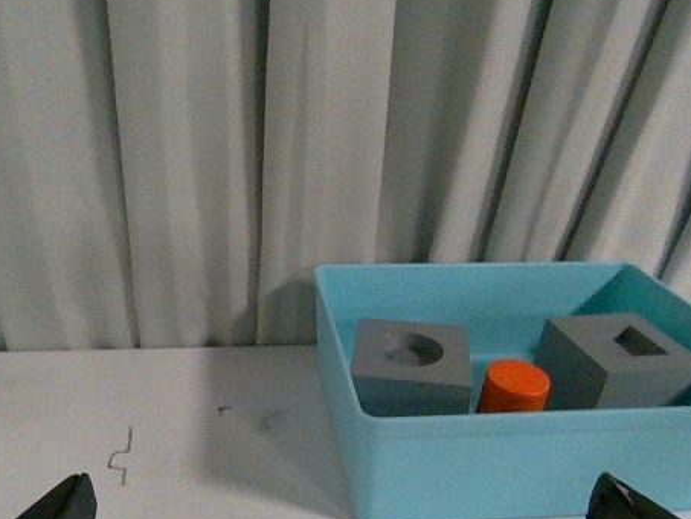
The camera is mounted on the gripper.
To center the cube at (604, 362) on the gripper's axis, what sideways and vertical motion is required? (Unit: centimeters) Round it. 24cm to the right, 17cm down
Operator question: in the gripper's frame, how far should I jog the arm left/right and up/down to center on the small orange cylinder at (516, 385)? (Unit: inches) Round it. 7in to the right, 7in down
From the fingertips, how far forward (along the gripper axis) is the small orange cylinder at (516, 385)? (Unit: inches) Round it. 11in
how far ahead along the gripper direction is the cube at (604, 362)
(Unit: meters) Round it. 0.32m
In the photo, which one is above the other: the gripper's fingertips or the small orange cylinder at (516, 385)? the small orange cylinder at (516, 385)
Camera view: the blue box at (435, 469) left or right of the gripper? right
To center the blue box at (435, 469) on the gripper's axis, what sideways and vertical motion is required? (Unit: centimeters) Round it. 10cm to the right, 19cm down
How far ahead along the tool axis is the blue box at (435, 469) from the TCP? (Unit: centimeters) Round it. 22cm
